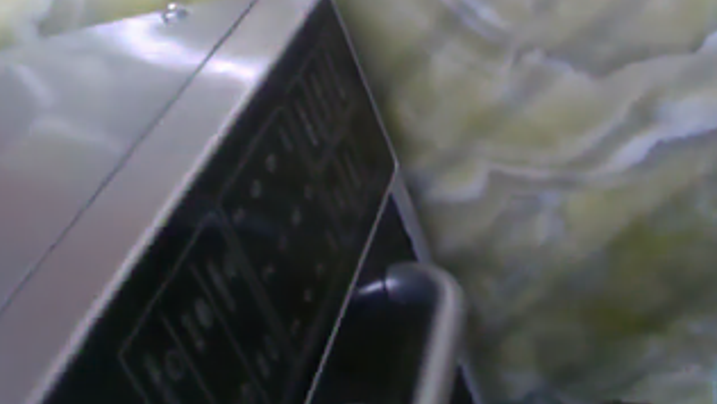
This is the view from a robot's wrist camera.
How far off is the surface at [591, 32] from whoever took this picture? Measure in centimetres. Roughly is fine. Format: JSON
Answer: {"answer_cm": 38}
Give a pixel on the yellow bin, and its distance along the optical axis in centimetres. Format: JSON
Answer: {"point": null, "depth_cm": null}
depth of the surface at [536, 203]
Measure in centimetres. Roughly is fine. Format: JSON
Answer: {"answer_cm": 42}
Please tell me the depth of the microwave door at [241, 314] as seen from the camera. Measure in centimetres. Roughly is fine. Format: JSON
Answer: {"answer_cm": 27}
